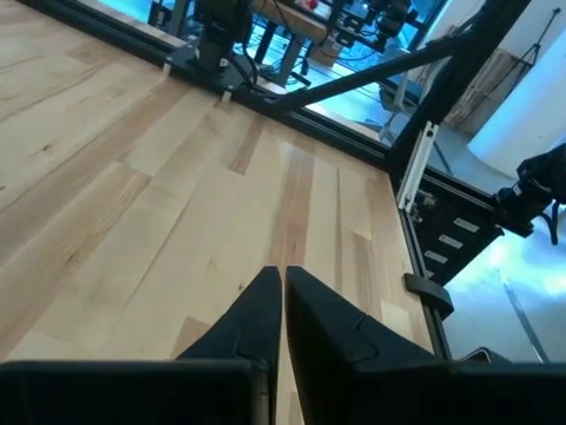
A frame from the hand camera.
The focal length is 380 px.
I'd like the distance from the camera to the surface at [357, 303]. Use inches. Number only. 15.3
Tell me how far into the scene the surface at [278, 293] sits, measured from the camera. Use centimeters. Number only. 8.6
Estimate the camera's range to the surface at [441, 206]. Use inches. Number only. 28.7
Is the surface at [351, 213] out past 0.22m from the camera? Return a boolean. True
